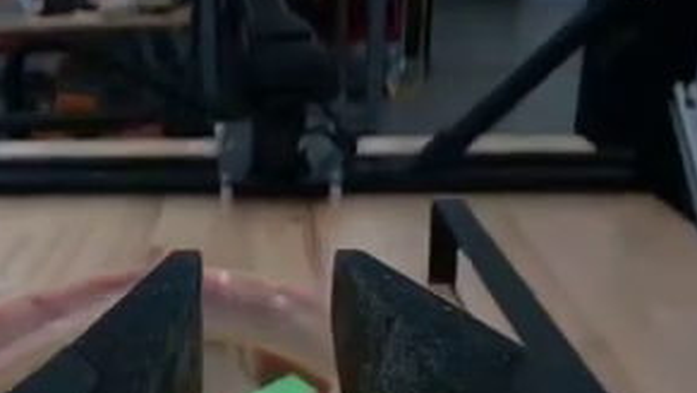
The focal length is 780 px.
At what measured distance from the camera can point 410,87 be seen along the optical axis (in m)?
4.315

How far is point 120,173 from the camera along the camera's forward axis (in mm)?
783

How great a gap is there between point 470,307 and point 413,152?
2.015 feet

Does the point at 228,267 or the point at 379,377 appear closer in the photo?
the point at 379,377

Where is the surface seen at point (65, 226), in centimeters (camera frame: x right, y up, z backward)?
(-26.1, -2.8, -68.8)

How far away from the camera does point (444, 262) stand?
297 millimetres

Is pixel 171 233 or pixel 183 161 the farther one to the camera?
pixel 183 161

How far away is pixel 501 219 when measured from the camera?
750 mm

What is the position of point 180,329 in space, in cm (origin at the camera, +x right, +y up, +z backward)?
(-1.7, -1.4, -7.9)

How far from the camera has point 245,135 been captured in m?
0.822

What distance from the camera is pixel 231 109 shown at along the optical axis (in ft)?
2.562

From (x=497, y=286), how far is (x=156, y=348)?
173mm

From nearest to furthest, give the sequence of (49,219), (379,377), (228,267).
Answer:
1. (379,377)
2. (228,267)
3. (49,219)

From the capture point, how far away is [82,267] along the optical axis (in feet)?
2.024

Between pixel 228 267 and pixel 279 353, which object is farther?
pixel 228 267

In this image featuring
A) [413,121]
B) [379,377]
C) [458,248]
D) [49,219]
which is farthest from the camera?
[413,121]

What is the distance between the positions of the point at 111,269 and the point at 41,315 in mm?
386

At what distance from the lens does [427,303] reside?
0.091m

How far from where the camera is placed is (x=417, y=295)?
0.093 m

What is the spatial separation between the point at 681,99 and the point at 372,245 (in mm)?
336

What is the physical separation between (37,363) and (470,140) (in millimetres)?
618

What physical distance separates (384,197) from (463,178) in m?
0.083

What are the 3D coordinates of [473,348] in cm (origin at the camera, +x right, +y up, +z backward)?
(1.2, -1.5, -7.9)
